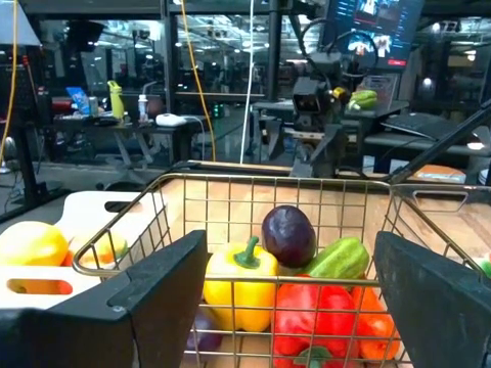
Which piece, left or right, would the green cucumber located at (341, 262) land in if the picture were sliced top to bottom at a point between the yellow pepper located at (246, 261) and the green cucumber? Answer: right
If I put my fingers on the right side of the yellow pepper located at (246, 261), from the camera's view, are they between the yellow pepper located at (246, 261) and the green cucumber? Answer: yes
